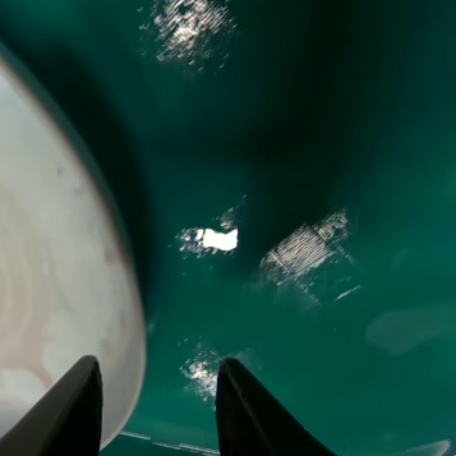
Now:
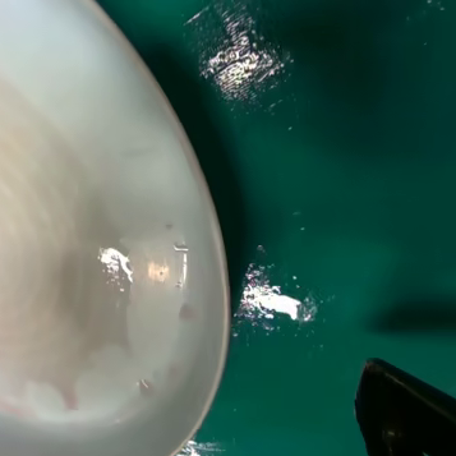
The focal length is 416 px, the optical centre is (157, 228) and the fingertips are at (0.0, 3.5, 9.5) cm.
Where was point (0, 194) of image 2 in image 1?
out of view
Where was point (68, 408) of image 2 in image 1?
[46, 385]
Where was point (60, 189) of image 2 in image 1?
out of view
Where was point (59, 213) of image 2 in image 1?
out of view
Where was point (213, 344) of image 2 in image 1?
[133, 286]
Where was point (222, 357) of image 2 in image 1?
[139, 301]
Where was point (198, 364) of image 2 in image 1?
[135, 309]
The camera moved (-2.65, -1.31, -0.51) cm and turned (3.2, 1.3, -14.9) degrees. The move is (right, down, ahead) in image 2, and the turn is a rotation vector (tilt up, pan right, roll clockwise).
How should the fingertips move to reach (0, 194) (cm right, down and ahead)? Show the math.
Match in image 1: out of view, so can't triangulate
Estimated depth: about 12.5 cm
Right of the camera = (x - centre x) * depth / focal length = (0 - 157) * 12.5 / 416 = -4.7 cm
Down from the camera = (y - centre y) * depth / focal length = (194 - 228) * 12.5 / 416 = -1.0 cm
Offset = (right, down, depth) - fingertips = (-4.7, -1.0, 12.5) - (0.0, 3.5, 9.5) = (-4.7, -4.5, 3.0) cm
Between the fingers? no
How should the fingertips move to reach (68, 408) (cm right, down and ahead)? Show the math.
Match in image 1: (46, 385)
Lens distortion: small
Corrected for the turn = (46, 385) rotated by (-3.2, -1.3, 14.9) degrees = (-7, 377)
Shift in x = -7 - 68 = -75 px
Pixels from centre = -7 - 157 = -164 px
Depth = (focal length * move right - pixels from centre * move ahead) / shift = (416 * (-2.65) - (-164) * (-0.51)) / (-75) = (-1102.4 - 83.64) / (-75) = -1186.04 / (-75) = 15.8 cm
Right of the camera = (x - centre x) * depth / focal length = (68 - 157) * 15.8 / 416 = -3.4 cm
Down from the camera = (y - centre y) * depth / focal length = (408 - 228) * 15.8 / 416 = 6.8 cm
Offset = (right, down, depth) - fingertips = (-3.4, 6.8, 15.8) - (0.0, 3.5, 9.5) = (-3.4, 3.3, 6.3) cm
Between the fingers? no
